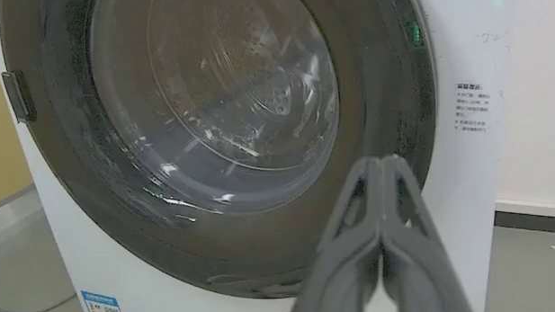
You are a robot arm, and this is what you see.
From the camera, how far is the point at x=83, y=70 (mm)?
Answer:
555
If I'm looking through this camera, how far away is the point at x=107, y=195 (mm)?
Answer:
584
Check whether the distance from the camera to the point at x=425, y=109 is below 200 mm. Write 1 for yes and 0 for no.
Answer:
0
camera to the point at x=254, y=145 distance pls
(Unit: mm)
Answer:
558
